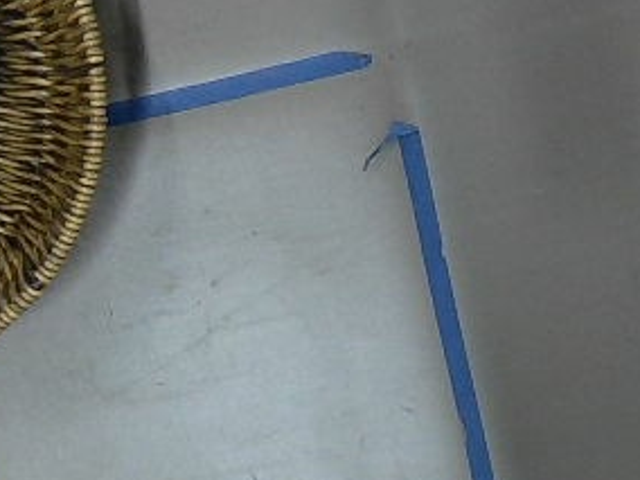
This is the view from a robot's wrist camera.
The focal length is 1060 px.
From point <375, 158>, how far is point <632, 285>, in meters? Just the number.
Answer: 0.127
Give the depth of point <176, 113> relative to the camera. Measure in meters. Just the number.
Answer: 0.469
Give an estimate of the distance between point <154, 19> and point <278, 370>. Measure in meters. Just the number.
Answer: 0.163
What's the distance to point <632, 285> from the camera position, in meters? Just the number.
Answer: 0.460
the depth at point <154, 19>, in meters? Just the number.
Answer: 0.464
How far from point <28, 357> is point <176, 113>, in meters? Just the number.
Answer: 0.131
Depth reading at point <602, 131>, in meters? Just the number.
Answer: 0.452
